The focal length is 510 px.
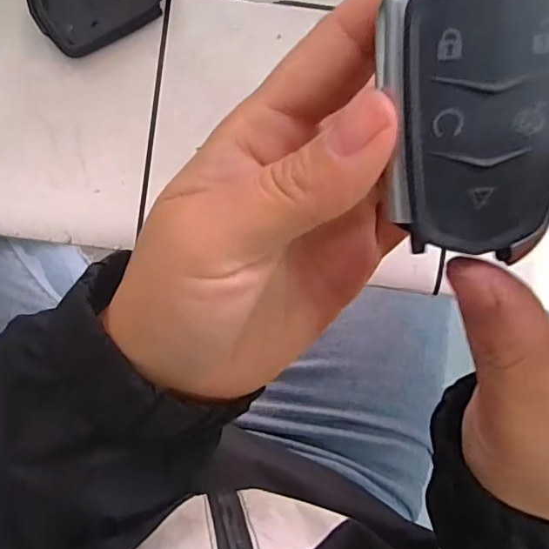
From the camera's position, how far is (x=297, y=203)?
4.53 inches

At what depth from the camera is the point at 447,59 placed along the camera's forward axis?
0.358ft

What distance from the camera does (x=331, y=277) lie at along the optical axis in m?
0.164

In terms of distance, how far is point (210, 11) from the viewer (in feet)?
0.640

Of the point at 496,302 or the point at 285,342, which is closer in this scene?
the point at 496,302

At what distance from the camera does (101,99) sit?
193 mm

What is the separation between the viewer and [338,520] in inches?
9.12

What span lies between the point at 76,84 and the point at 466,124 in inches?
5.78

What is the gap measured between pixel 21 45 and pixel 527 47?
0.562ft

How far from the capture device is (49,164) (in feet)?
0.626

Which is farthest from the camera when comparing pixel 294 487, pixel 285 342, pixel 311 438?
pixel 311 438

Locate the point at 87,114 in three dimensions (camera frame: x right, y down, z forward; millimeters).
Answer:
(-75, -64, 192)

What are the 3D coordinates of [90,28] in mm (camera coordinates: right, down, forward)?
(-70, -93, 182)

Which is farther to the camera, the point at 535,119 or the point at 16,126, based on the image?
the point at 16,126

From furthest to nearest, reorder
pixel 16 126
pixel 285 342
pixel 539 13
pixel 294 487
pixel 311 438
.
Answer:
pixel 311 438 > pixel 294 487 > pixel 16 126 > pixel 285 342 > pixel 539 13

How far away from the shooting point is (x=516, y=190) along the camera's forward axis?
120mm

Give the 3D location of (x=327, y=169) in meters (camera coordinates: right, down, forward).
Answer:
(0.010, -0.023, 0.112)

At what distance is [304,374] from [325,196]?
352 mm

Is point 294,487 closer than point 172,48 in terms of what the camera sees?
No

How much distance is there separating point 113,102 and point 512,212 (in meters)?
0.145

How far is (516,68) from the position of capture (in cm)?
11.2

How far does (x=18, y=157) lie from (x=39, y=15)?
54 mm

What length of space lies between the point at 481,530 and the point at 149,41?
0.206 m
